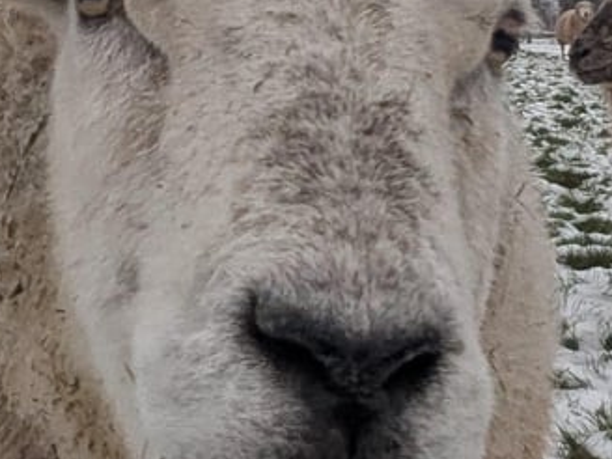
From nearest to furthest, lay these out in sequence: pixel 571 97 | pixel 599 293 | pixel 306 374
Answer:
pixel 306 374 < pixel 599 293 < pixel 571 97

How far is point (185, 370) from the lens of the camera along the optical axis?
1311 mm

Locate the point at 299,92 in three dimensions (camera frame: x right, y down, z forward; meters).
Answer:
(-0.01, -0.18, 1.48)

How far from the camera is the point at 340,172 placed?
1.38 m

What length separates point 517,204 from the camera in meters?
2.35

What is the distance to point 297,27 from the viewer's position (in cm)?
156

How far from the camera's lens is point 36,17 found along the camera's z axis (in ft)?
6.64

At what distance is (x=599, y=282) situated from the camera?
625 centimetres

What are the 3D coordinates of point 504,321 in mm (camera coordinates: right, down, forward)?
(402, 187, 2194)

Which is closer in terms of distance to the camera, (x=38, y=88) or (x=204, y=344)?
(x=204, y=344)

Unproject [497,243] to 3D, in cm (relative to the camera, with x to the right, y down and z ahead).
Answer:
(36, 3, 205)

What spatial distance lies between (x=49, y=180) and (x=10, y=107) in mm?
194

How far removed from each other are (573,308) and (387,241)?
4629mm

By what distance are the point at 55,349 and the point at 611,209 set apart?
6.77m

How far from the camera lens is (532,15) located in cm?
201

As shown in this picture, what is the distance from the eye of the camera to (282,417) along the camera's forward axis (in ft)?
4.03

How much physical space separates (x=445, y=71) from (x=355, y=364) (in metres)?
0.66

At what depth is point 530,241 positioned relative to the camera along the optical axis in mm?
2436

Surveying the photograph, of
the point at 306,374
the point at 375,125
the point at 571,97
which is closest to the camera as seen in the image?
the point at 306,374

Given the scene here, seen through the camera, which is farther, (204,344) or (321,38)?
(321,38)

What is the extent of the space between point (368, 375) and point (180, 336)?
257mm

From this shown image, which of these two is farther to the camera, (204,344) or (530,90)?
(530,90)

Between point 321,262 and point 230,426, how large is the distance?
213 millimetres
